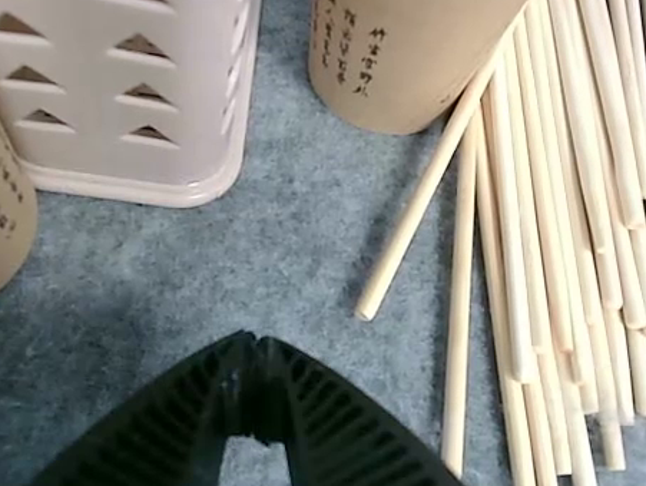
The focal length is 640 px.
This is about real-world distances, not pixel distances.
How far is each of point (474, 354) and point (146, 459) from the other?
0.368 feet

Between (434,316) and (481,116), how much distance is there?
0.232 feet

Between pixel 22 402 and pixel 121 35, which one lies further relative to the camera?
pixel 22 402

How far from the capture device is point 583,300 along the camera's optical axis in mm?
189

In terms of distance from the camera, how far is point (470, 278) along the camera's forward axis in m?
0.189

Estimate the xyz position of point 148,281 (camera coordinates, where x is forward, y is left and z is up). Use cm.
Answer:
(17.3, 4.7, -1.0)

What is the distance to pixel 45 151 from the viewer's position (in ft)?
0.549

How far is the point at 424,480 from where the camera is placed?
0.092 metres

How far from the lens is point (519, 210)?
19.8 centimetres

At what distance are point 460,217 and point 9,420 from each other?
0.436 feet

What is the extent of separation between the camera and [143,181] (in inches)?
7.09

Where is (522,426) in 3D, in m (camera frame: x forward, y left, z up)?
(0.170, -0.051, -0.047)

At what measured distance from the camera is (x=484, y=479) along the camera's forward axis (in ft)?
0.549

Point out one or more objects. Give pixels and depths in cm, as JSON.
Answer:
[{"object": "basket", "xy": [113, 29], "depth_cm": 12.5}, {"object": "chopsticks", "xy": [570, 247], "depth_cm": 19.5}]

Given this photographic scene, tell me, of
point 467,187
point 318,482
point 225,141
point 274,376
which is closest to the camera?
point 318,482

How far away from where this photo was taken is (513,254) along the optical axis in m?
0.187

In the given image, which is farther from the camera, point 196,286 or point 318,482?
point 196,286

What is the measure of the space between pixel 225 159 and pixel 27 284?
63 millimetres
